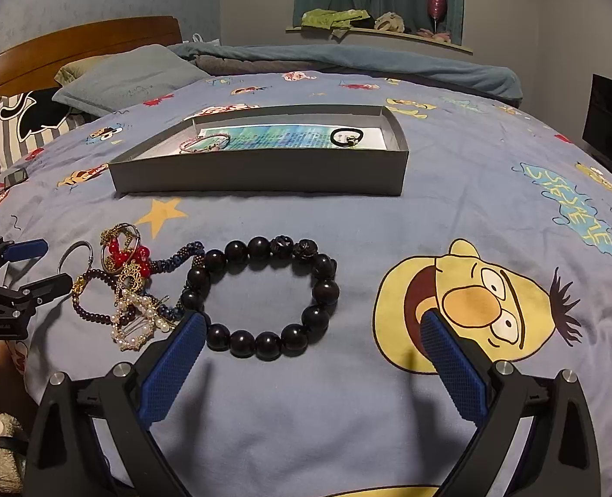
- what is distance of pixel (402, 205) to the camera
- 0.177 metres
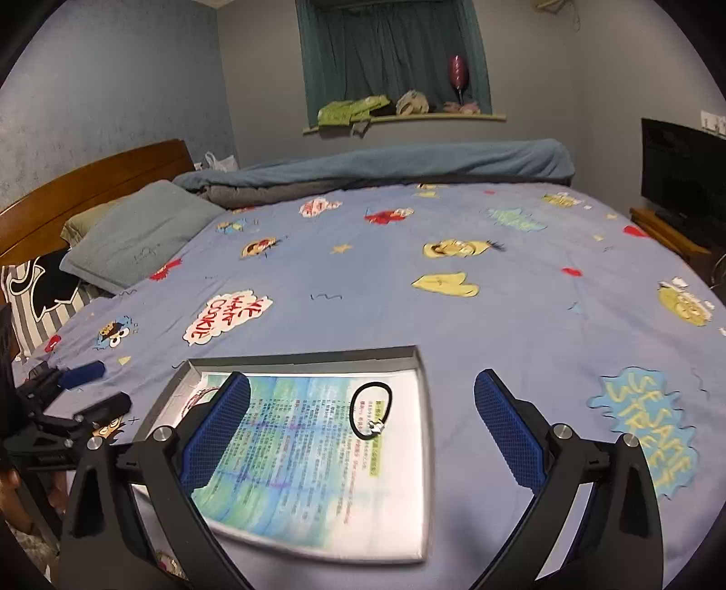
- what is distance of pixel (253, 303) to the camera
- 0.457 metres
